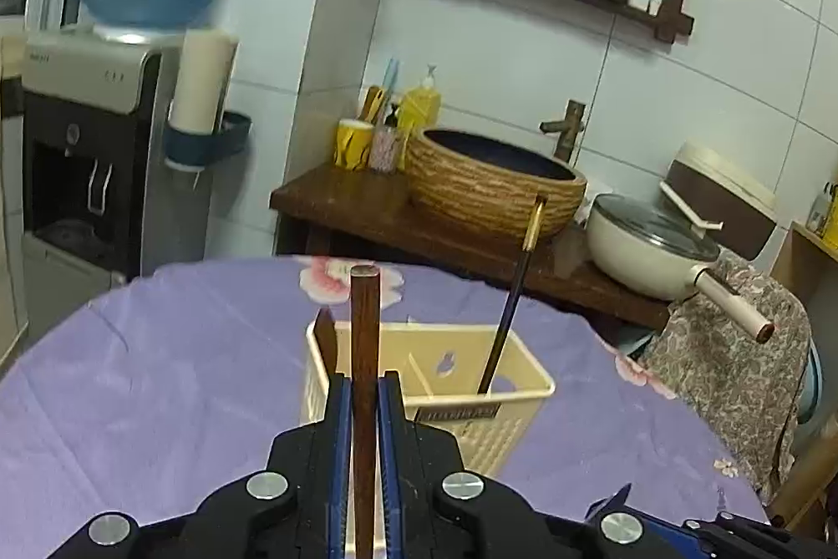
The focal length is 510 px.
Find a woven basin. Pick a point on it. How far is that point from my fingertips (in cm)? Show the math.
Where the fingertips would meet: pixel (366, 389), depth ≈ 13.1 cm
Woven basin: pixel (476, 180), depth ≈ 88.9 cm
Forward = object depth - fingertip depth = 88.9 - 13.1 = 75.8 cm
Right of the fingertips ≈ 19.4 cm
Down from the fingertips ≈ -16.7 cm
Total distance = √(forward² + right² + down²) = √(75.8² + 19.4² + (-16.7)²) = 80.0 cm
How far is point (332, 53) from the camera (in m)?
1.044
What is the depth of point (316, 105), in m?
1.059
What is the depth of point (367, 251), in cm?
102.0
